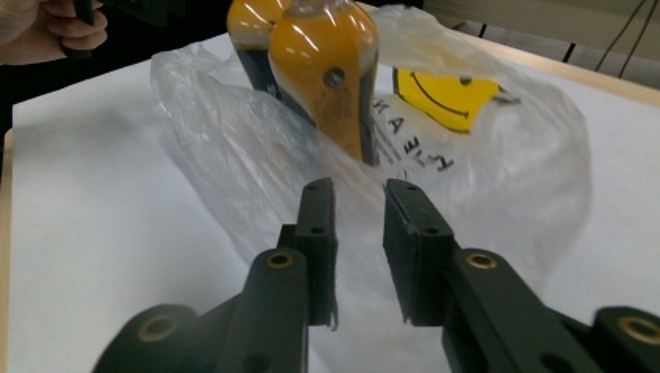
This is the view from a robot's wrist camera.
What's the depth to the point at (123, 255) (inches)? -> By my estimate, the point at (123, 255) is 9.9in from the camera.
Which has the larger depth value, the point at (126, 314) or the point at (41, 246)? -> Of the point at (126, 314) and the point at (41, 246), the one farther from the camera is the point at (41, 246).
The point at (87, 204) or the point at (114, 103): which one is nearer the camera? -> When the point at (87, 204) and the point at (114, 103) are compared by distance to the camera, the closer is the point at (87, 204).
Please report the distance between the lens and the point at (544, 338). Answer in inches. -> The estimated depth of the point at (544, 338) from the camera is 2.0in.
